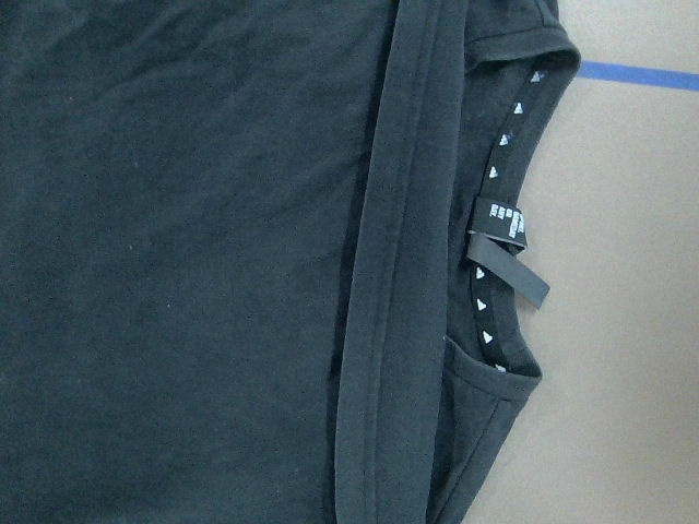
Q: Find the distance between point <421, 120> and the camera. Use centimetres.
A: about 27.5 centimetres
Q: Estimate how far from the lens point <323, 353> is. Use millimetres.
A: about 294 millimetres
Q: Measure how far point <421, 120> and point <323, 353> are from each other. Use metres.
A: about 0.142 metres
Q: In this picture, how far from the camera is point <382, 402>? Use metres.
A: about 0.279 metres
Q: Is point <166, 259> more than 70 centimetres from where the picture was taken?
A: nope
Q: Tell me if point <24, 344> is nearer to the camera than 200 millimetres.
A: nope
